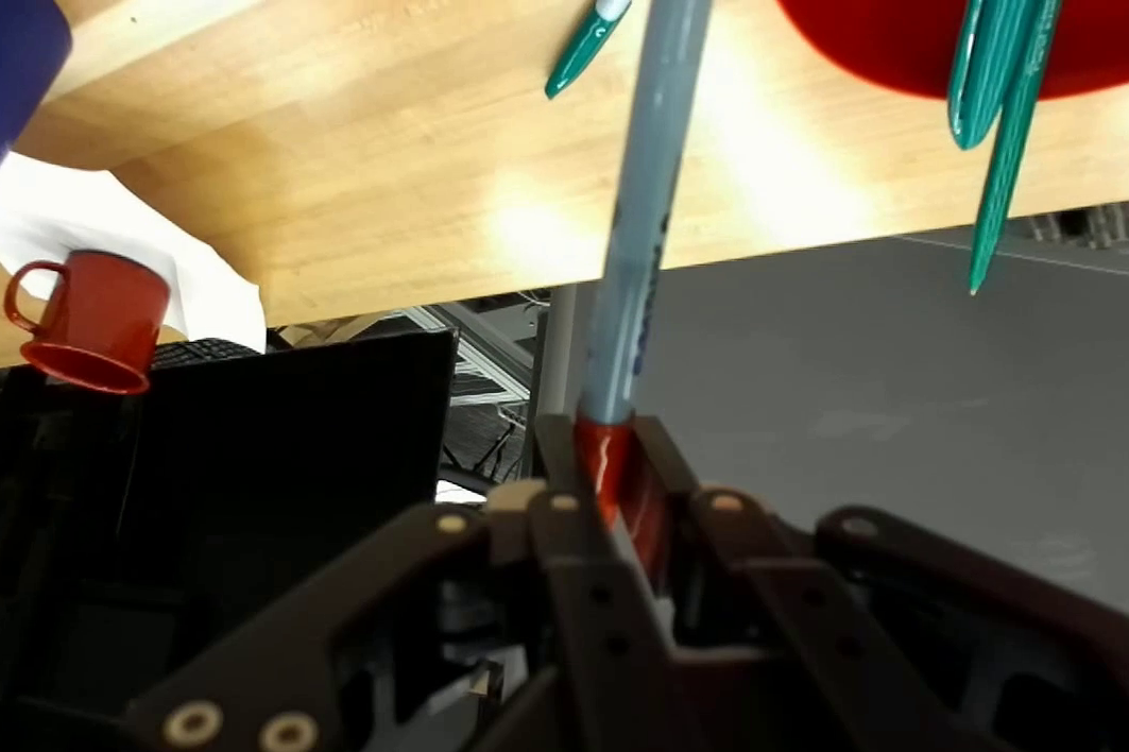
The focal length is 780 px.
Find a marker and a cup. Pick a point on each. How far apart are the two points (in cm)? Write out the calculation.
Marker: pixel (581, 49), depth ≈ 31.4 cm
Cup: pixel (95, 332), depth ≈ 55.0 cm
Offset in the image plane ≈ 32.3 cm
Depth offset = 55.0 − 31.4 = 23.6 cm
Straight-line distance = √(offset in the image plane² + depth offset²) = √(32.3² + 23.6²) = 40.0 cm
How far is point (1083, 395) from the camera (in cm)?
149.6
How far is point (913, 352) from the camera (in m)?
1.66
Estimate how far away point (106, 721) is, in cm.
100.6
